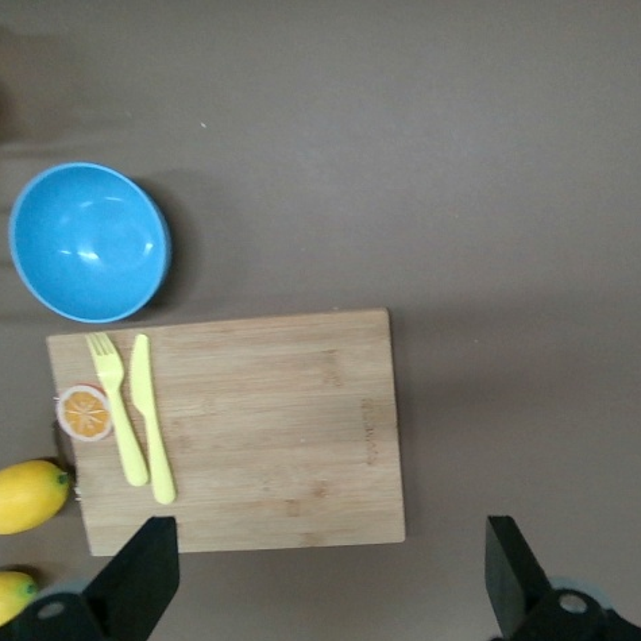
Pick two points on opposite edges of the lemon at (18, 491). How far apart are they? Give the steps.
Physical size ~ 6.2 cm
Opposite edges: (9, 468), (33, 526)
Apparent size = sqrt((33 - 9)**2 + (526 - 468)**2) = 63 px
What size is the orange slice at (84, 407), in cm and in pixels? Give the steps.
Physical size ~ 5.6 cm
Opposite edges: (84, 385), (84, 440)
Apparent size = 440 - 385 = 55 px
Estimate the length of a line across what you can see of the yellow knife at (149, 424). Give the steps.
Physical size ~ 16.8 cm
Opposite edges: (135, 339), (163, 502)
Apparent size = sqrt((163 - 135)**2 + (502 - 339)**2) = 165 px
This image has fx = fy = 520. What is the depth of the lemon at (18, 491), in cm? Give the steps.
Depth = focal length * physical size / apparent size = 520 * 6.2 / 63 = 51.2 cm
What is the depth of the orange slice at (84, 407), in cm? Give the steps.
Depth = focal length * physical size / apparent size = 520 * 5.6 / 55 = 52.9 cm
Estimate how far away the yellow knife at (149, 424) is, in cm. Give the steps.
Depth = focal length * physical size / apparent size = 520 * 16.8 / 165 = 52.9 cm
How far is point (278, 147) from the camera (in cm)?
47.2
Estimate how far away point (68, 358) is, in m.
0.504
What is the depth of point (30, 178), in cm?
48.8
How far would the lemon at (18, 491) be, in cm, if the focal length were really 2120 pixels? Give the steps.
Depth = focal length * physical size / apparent size = 2120 * 6.2 / 63 = 208.6 cm
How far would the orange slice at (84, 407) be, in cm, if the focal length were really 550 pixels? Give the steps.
Depth = focal length * physical size / apparent size = 550 * 5.6 / 55 = 56.0 cm
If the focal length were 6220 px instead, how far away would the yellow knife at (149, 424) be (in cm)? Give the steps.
Depth = focal length * physical size / apparent size = 6220 * 16.8 / 165 = 633.3 cm
